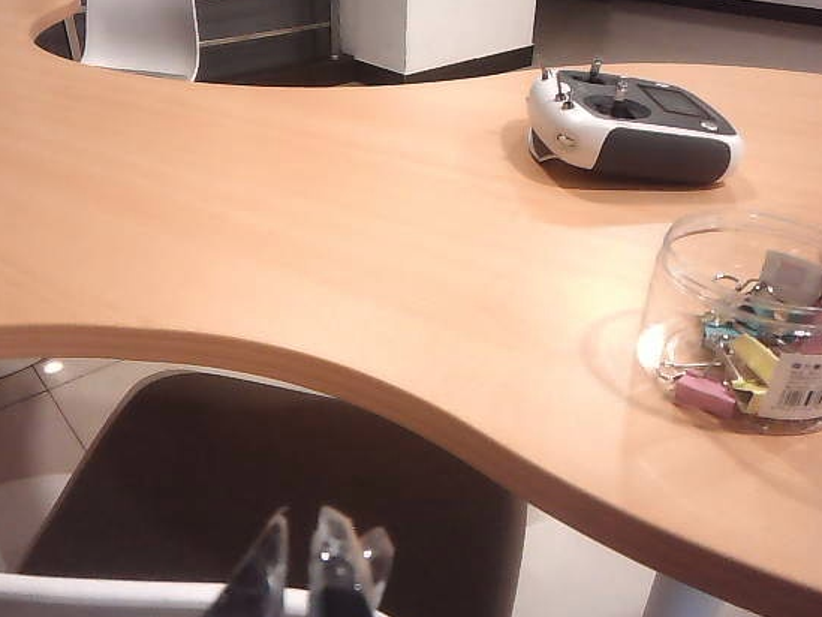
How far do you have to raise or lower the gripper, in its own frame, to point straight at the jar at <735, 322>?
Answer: Down 3.4 in.
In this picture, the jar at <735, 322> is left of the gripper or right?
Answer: Right.
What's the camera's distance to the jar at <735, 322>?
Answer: Roughly 11.9 in.
